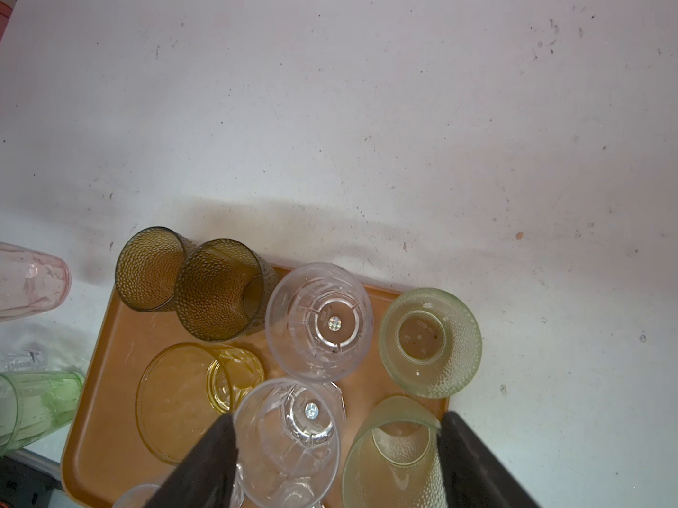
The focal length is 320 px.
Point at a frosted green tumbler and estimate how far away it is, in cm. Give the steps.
Position in the image: (14, 407)
Edge pixels: (3, 373), (33, 441)
Apparent size = √((33 − 3)² + (441 − 373)²) = 74 px
Physical size ≈ 6.9 cm
Depth = focal length × physical size ÷ apparent size = 320 × 6.9 ÷ 74 = 29.8 cm
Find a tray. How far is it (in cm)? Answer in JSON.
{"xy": [109, 462], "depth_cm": 34.4}
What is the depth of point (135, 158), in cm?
41.8
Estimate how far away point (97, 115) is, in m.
0.445
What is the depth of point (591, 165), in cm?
31.0
